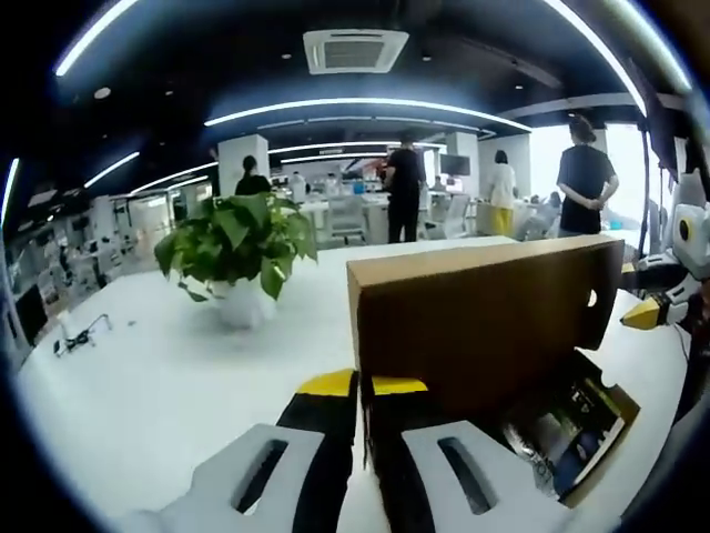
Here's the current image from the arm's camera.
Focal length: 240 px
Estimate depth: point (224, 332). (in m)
Approximately 0.455 meters.
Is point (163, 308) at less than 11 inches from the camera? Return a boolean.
False
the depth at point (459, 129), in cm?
It's roughly 515.9 centimeters from the lens.
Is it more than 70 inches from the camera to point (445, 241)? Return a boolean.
False
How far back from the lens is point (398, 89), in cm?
Looks like 332.7 centimeters.
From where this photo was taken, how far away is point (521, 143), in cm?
I'd estimate 422.5 centimeters.
